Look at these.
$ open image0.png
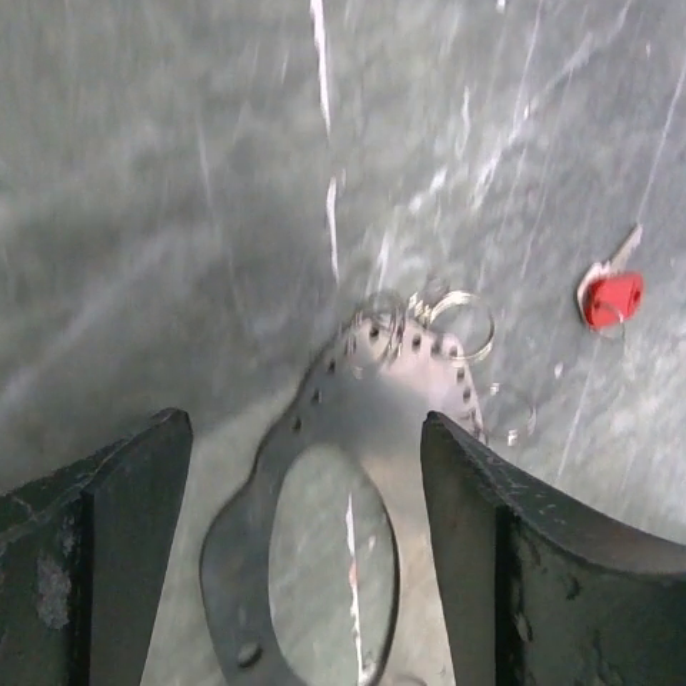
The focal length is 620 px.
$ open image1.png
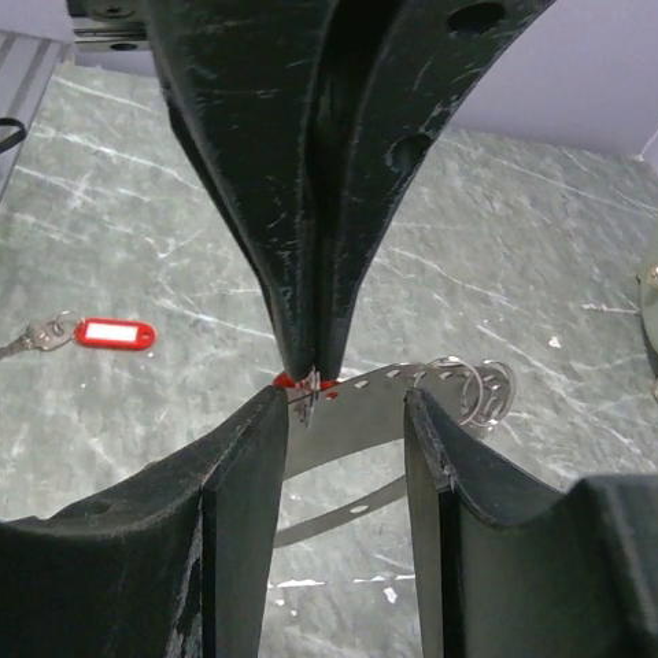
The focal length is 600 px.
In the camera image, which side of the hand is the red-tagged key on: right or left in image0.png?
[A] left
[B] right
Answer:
B
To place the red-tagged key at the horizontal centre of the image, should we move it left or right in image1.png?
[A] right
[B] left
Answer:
A
